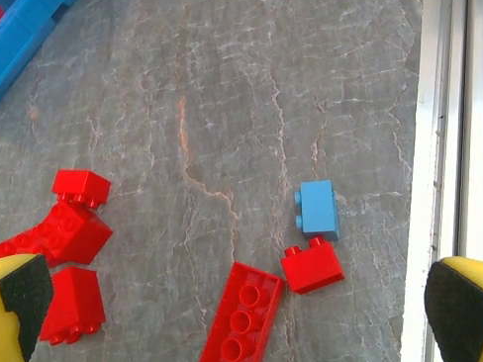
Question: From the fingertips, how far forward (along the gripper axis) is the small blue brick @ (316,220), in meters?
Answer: 0.120 meters.

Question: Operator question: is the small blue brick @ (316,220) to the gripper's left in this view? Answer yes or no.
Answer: No.

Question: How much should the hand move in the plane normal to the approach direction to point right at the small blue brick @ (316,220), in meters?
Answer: Right by 0.047 meters / down by 0.080 meters.

